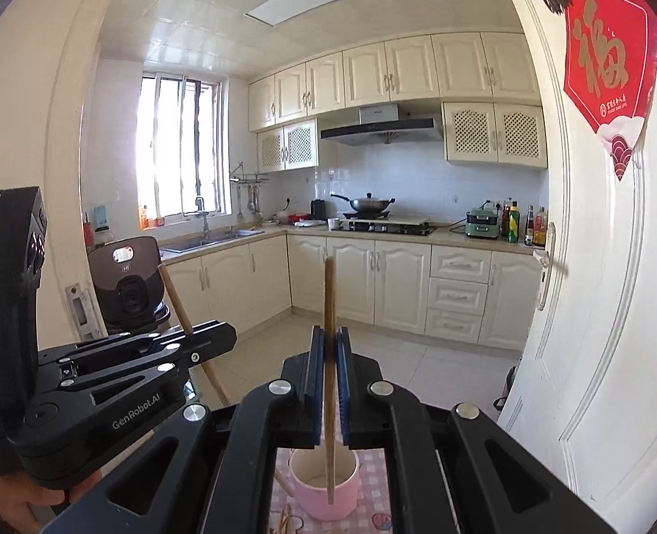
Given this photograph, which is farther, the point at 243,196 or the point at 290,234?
the point at 243,196

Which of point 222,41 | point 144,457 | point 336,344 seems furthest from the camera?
point 222,41

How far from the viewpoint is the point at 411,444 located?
56mm

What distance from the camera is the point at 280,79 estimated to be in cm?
212.4

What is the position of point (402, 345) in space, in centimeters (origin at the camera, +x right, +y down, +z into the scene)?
(53.8, 56.8, 190.2)

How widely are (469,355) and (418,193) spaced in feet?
4.415

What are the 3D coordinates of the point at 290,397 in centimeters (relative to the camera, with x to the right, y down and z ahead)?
(-1.1, 3.9, 7.5)

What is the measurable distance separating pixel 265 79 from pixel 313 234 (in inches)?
66.15

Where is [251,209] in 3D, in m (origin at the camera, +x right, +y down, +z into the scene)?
(-0.774, -0.585, 2.669)

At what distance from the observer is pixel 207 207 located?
2351 mm

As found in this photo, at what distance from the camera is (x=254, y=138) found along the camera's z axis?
100.50 inches

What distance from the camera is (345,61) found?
69.73 inches

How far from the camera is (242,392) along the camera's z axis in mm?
1455

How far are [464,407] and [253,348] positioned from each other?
2.033 m

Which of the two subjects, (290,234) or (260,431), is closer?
(260,431)

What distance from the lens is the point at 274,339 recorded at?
2064 millimetres

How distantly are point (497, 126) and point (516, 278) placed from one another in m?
1.033

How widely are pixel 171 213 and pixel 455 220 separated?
2363 mm

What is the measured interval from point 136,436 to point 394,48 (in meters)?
2.317

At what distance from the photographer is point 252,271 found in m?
2.033

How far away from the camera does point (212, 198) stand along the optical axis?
2389 millimetres

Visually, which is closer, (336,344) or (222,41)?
(336,344)

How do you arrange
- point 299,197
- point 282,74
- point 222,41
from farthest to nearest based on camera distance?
1. point 299,197
2. point 282,74
3. point 222,41
